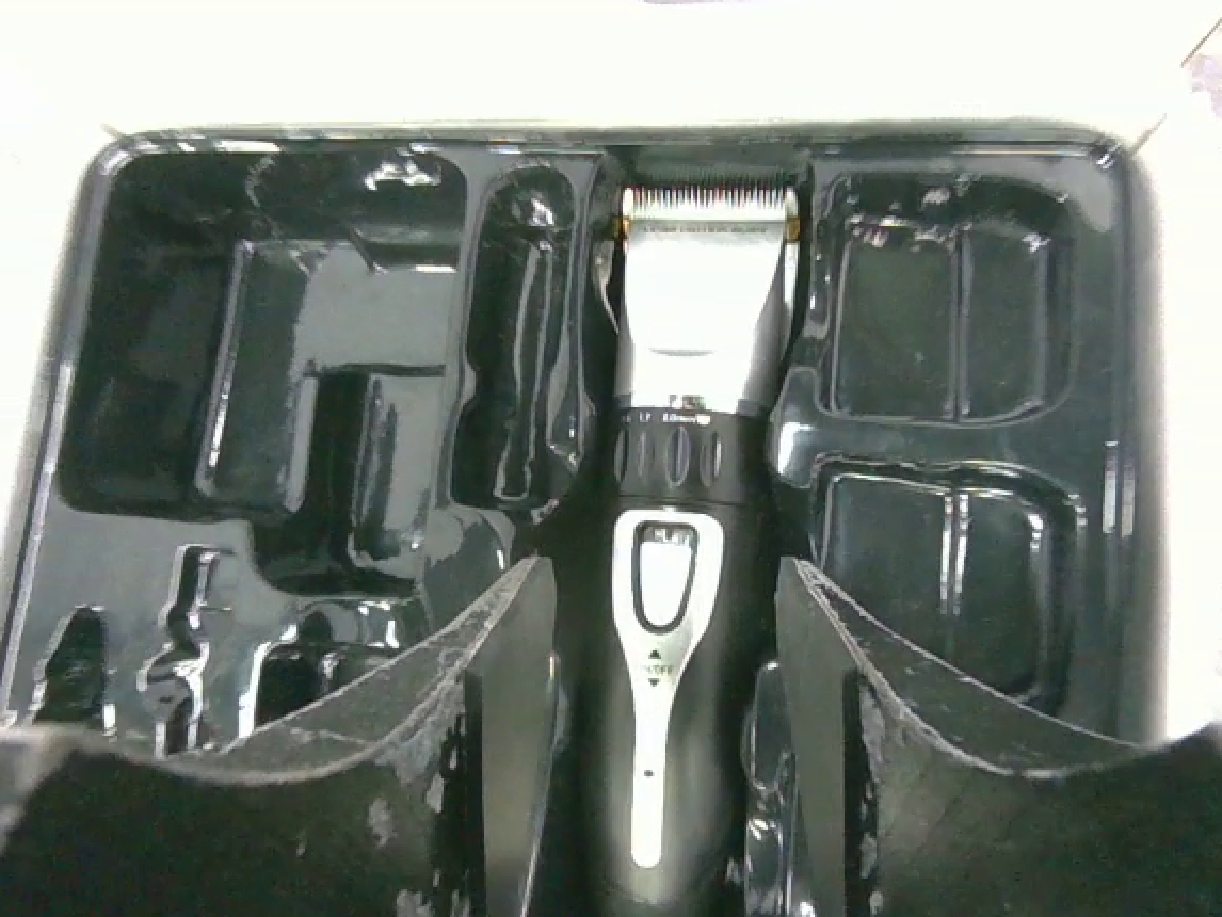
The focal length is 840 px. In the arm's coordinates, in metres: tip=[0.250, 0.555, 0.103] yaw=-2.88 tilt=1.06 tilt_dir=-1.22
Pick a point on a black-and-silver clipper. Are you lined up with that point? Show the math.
Black-and-silver clipper: pixel (677, 591)
Going straight down, the gripper lands at: (688, 588)
Gap right in the picture: about -0.002 m
Gap up in the picture: about -0.001 m
Picture right, in the arm's axes = (cos(yaw), sin(yaw)) = (cos(-2.88), sin(-2.88)) = (-0.966, -0.259)
Picture up, in the arm's axes = (-sin(yaw), cos(yaw)) = (0.259, -0.966)
Move = gap right * picture right + gap up * picture up = -0.002 * (-0.966, -0.259) + (-0.001) * (0.259, -0.966) = (0.002, 0.001) m
Target = tip + move = (0.250, 0.555) + (0.002, 0.001) = (0.252, 0.556) m
Distance to move = sqrt(0.002^2 + 0.001^2) = 0.002 m
Lined up (within 0.02 m)? 0.002 < 0.02, so yes
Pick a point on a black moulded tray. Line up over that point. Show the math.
Black moulded tray: pixel (276, 378)
Going straight down, the gripper lands at: (688, 588)
Gap right in the picture: about -0.131 m
Gap up in the picture: about 0.066 m
Picture right, in the arm's axes = (cos(yaw), sin(yaw)) = (cos(-2.88), sin(-2.88)) = (-0.966, -0.259)
Picture up, in the arm's axes = (-sin(yaw), cos(yaw)) = (0.259, -0.966)
Move = gap right * picture right + gap up * picture up = -0.131 * (-0.966, -0.259) + 0.066 * (0.259, -0.966) = (0.144, -0.030) m
Target = tip + move = (0.250, 0.555) + (0.144, -0.030) = (0.394, 0.525) m
Distance to move = sqrt(0.144^2 + (-0.030)^2) = 0.147 m
Lined up to begin with (within 0.02 m)? 0.147 >= 0.02, so no
